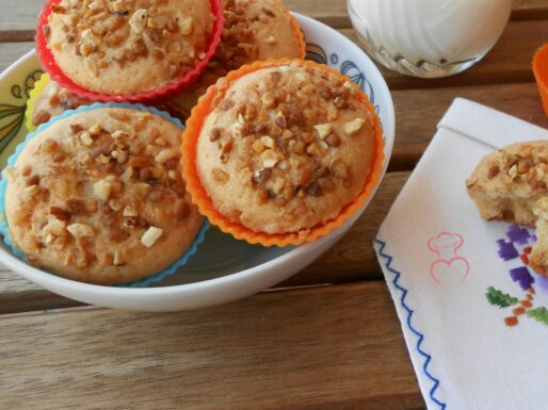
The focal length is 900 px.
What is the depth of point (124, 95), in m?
0.334
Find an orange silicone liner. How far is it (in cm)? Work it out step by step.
Position in the image: (237, 227)
Edges: (183, 137), (373, 191)
Span in pixels = √((373 − 183)² + (191 − 137)²) = 198 px
Actual span ≈ 6.8 cm
Depth = focal length × actual span / span in pixels = 900 × 6.8 / 198 = 30.9 cm
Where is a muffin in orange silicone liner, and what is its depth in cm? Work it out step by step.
Position in the image: (281, 151)
Edges: (183, 173), (380, 130)
Span in pixels = √((380 − 183)² + (173 − 130)²) = 202 px
Actual span ≈ 6.9 cm
Depth = focal length × actual span / span in pixels = 900 × 6.9 / 202 = 30.7 cm
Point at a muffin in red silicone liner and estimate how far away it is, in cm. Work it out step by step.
Position in the image: (129, 28)
Edges: (37, 49), (221, 6)
Span in pixels = √((221 − 37)² + (49 − 6)²) = 189 px
Actual span ≈ 7.1 cm
Depth = focal length × actual span / span in pixels = 900 × 7.1 / 189 = 33.8 cm
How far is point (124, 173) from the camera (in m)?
0.308
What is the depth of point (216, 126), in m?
0.313
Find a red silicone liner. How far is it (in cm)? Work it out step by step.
Position in the image: (150, 93)
Edges: (37, 50), (223, 7)
Span in pixels = √((223 − 37)² + (50 − 7)²) = 191 px
Actual span ≈ 7.2 cm
Depth = focal length × actual span / span in pixels = 900 × 7.2 / 191 = 33.9 cm
